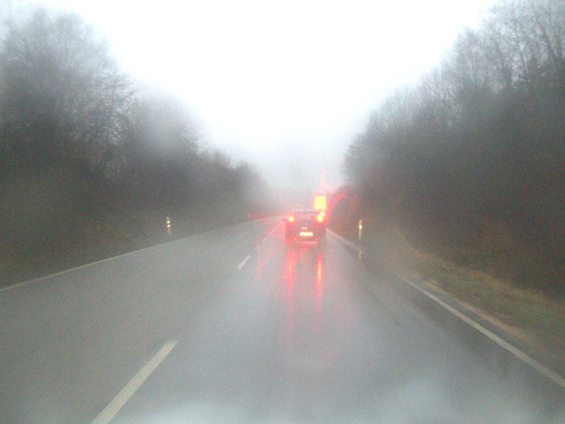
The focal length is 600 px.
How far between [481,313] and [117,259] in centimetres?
1167

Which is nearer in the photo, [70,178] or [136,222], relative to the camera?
[70,178]

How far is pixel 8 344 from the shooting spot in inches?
265

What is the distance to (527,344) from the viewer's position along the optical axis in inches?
281

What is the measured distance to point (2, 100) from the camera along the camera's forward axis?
20.4 meters

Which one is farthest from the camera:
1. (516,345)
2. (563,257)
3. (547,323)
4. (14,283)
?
(563,257)

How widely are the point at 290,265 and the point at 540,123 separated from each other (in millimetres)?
27952

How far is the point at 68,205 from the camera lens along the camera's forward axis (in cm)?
2651

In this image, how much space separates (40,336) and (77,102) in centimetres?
2047

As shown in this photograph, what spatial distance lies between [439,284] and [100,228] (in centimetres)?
1875

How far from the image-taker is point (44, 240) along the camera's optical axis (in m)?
21.1

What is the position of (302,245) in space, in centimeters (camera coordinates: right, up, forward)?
(78, -123, 2304)

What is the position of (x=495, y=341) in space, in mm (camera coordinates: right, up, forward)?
(2599, -1501, 7166)

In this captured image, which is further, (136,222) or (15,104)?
(136,222)

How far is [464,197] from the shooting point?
1014 inches

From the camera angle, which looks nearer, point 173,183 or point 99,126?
point 99,126

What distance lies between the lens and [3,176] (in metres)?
21.5

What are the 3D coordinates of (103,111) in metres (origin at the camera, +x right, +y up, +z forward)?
(-9.10, 4.86, 30.60)

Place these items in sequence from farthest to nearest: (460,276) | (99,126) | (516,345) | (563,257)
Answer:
(99,126)
(563,257)
(460,276)
(516,345)

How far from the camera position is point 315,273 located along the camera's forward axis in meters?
22.9

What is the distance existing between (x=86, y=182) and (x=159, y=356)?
25.4m

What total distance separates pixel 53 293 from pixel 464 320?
22.7 ft

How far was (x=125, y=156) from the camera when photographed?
37.8 meters
